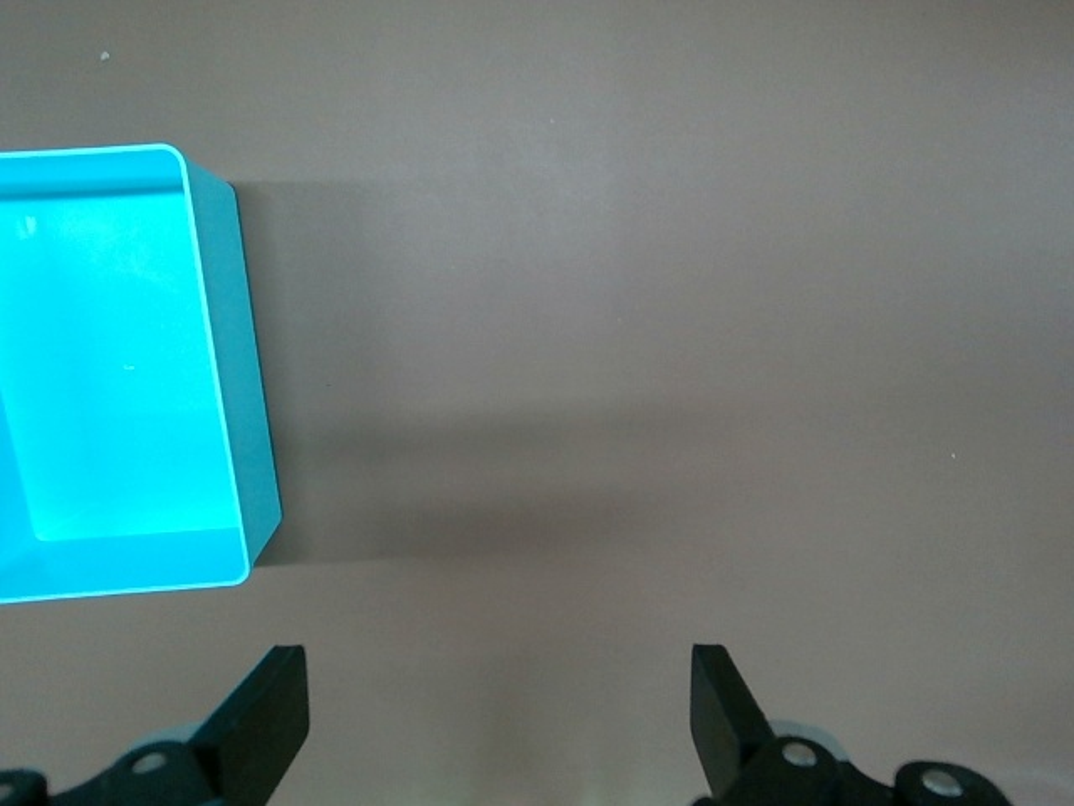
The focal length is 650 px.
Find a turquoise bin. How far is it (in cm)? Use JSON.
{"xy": [140, 474], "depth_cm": 58.0}
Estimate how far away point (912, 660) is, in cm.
64.5
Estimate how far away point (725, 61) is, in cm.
52.4
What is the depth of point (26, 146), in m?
0.52
